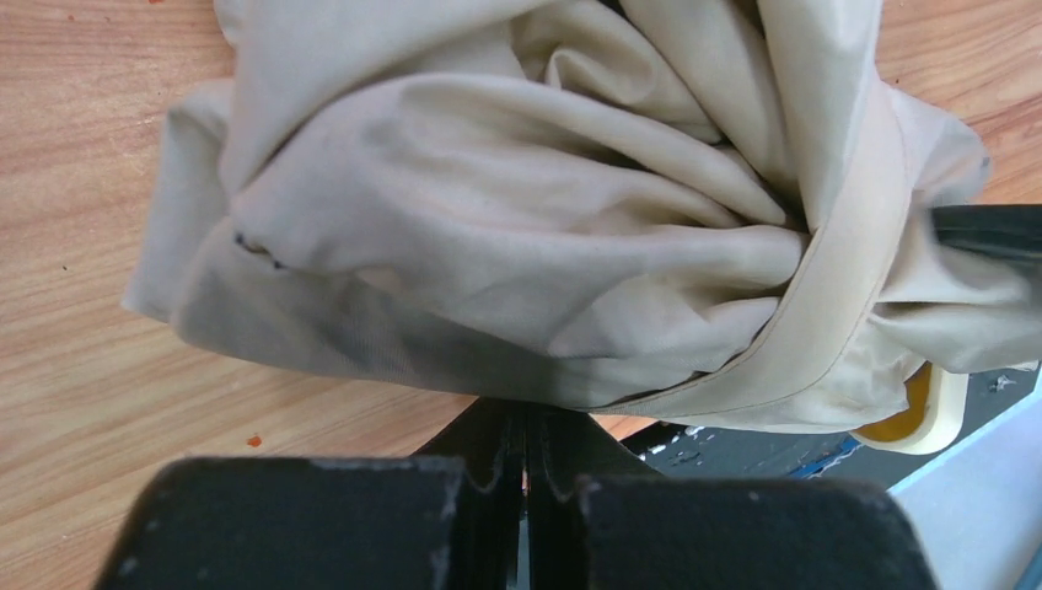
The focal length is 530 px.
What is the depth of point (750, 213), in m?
0.084
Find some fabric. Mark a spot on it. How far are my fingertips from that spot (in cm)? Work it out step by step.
Where the fingertips would meet: at (525, 362), depth ~ 14.9 cm
Fabric: at (565, 203), depth ~ 7.7 cm
Forward = object depth - fingertip depth = 7.7 - 14.9 = -7.2 cm
Right of the fingertips ~ 0.7 cm
Down from the fingertips ~ -3.1 cm
Straight-line distance = sqrt(forward**2 + right**2 + down**2) = sqrt((-7.2)**2 + 0.7**2 + (-3.1)**2) = 7.9 cm
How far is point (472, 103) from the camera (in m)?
0.075
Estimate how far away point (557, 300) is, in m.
0.073
